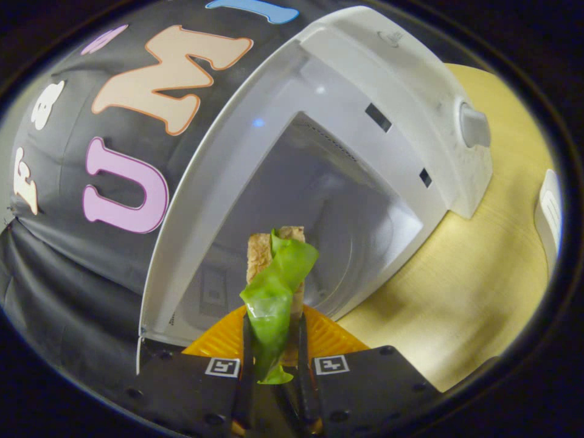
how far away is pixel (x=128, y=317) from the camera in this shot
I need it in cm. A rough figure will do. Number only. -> 47
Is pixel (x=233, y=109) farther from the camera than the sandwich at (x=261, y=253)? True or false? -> False.
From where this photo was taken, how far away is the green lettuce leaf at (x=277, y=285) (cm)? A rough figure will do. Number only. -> 10
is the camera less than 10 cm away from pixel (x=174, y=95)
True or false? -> False.
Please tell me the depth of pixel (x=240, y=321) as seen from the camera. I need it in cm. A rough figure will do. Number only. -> 10
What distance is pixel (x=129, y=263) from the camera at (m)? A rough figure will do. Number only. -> 0.48
